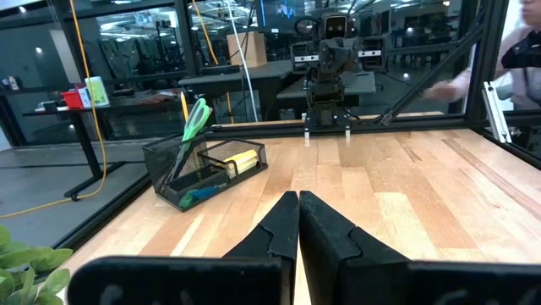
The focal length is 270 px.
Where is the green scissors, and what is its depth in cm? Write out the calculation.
Pixel: (199, 113)
Opposite edges: (166, 181), (206, 101)
Size in the image = √((206 − 166)² + (181 − 101)²) = 89 px
Actual size ≈ 16.2 cm
Depth = focal length × actual size / size in the image = 270 × 16.2 / 89 = 49.1 cm
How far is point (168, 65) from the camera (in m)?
3.428
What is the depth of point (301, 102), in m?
1.020
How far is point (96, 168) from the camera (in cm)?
275.4
